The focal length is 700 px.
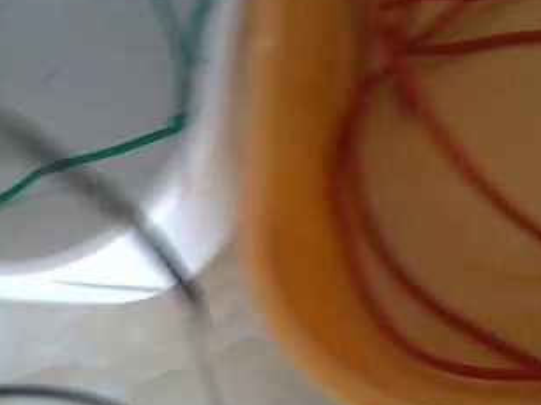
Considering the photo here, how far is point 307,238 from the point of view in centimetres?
18.5

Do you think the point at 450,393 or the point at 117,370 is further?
the point at 117,370

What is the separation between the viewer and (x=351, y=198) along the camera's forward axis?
0.21 metres

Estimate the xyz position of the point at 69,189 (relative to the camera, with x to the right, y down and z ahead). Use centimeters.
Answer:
(-7.2, -0.5, 24.6)

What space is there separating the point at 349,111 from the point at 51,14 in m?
0.14

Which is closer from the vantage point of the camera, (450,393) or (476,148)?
(450,393)

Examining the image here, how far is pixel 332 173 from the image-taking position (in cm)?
21.4

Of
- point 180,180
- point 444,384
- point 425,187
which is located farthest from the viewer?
point 425,187

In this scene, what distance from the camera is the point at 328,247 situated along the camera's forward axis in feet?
0.65

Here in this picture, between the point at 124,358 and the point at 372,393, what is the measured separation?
0.11 metres

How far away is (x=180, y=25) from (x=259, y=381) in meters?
0.14

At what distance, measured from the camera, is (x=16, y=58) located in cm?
27.8

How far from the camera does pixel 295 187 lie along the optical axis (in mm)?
183

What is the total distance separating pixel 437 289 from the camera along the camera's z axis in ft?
0.65

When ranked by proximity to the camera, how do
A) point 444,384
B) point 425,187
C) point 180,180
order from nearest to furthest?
point 180,180 → point 444,384 → point 425,187

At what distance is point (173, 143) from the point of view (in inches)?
9.55

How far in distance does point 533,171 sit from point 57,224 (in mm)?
156

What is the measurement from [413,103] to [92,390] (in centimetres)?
13.7

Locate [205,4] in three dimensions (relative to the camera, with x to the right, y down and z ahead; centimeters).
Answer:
(-2.4, -7.3, 26.4)

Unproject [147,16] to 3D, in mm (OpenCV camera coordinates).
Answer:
(-47, -70, 269)

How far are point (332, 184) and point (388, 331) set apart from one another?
0.160ft

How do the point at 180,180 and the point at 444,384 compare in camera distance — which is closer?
the point at 180,180

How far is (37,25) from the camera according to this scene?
0.28 m
